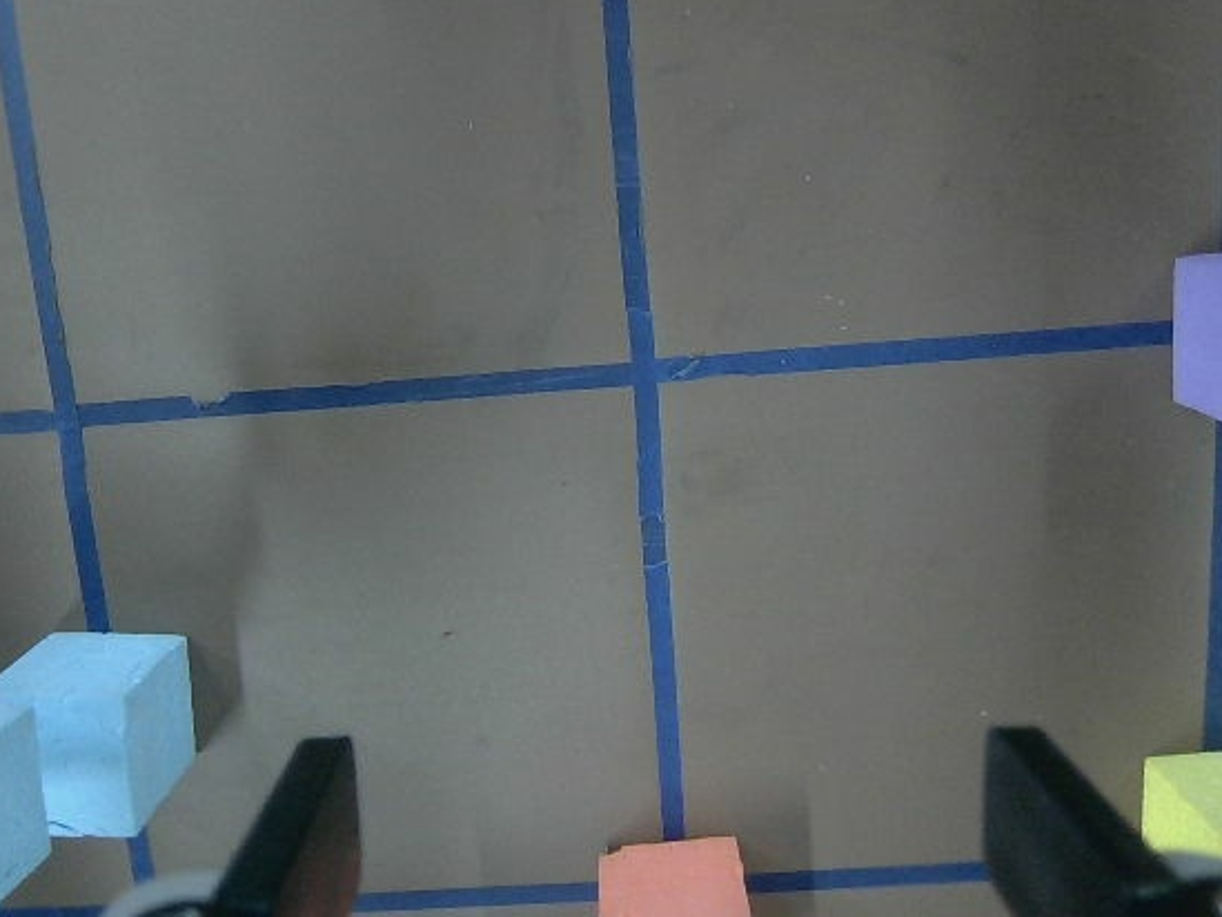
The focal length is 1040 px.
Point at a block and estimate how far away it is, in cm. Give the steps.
Position in the image: (110, 695)
Endpoints: (87, 635), (87, 835)
Apparent span = 835 − 635 = 200 px
Actual span ≈ 8.1 cm
Distance from the camera = focal length × actual span ÷ apparent span = 1040 × 8.1 ÷ 200 = 42.1 cm
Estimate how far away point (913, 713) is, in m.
0.447
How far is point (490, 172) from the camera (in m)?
0.411
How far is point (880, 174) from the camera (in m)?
0.406
